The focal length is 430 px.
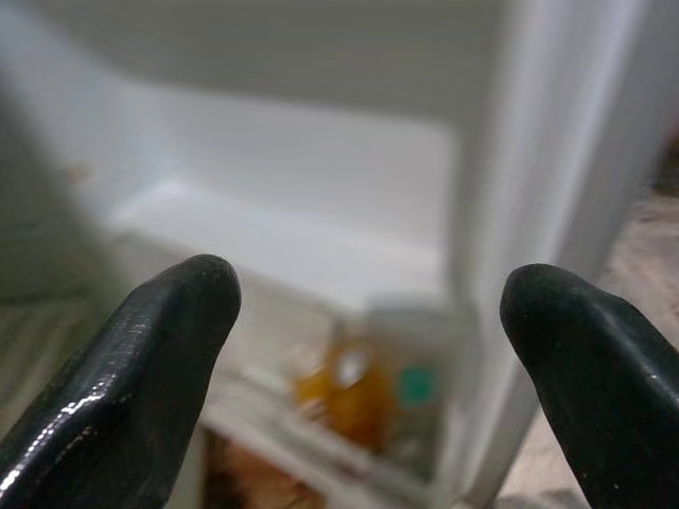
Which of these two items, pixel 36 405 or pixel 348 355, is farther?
pixel 348 355

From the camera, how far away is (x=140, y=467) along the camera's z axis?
0.206ft

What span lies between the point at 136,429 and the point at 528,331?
0.246 ft

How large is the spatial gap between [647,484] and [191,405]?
0.243ft

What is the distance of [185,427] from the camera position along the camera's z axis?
76 mm

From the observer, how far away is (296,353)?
0.408 metres

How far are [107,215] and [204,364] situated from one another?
36.5cm

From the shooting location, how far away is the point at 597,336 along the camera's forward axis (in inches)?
2.79

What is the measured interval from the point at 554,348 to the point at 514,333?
1.3cm

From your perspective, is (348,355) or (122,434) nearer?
(122,434)

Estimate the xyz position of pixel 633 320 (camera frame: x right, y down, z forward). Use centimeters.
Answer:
(4.7, 1.1, 6.8)

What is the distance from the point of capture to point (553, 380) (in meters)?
0.082

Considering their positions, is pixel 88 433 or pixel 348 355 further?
pixel 348 355

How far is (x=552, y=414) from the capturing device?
0.082m

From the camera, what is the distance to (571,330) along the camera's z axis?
0.078 metres

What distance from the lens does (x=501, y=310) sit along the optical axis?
0.101 metres

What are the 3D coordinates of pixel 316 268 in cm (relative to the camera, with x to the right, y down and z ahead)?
(-1.9, 1.1, 33.4)

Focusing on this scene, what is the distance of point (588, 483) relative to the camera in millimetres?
72

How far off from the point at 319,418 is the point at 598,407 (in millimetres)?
397

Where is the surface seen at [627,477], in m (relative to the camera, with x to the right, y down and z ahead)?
(0.044, 0.034, 0.065)

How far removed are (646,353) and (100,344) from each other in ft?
0.268
